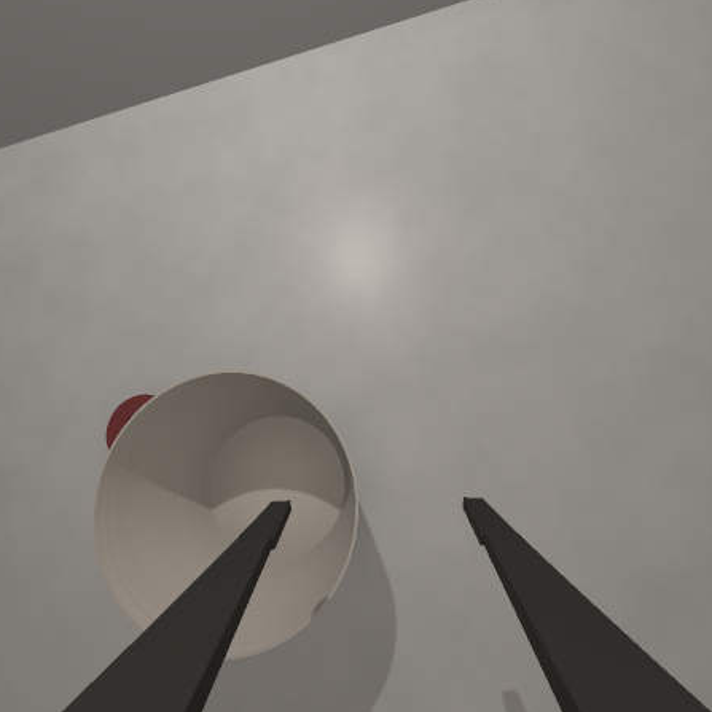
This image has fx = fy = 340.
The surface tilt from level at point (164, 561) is 76°.
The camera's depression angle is 74°.
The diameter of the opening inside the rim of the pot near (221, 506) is 15.2 centimeters.
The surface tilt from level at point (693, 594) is 0°.
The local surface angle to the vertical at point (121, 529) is 13°.
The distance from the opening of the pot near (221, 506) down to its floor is 8.2 centimeters.
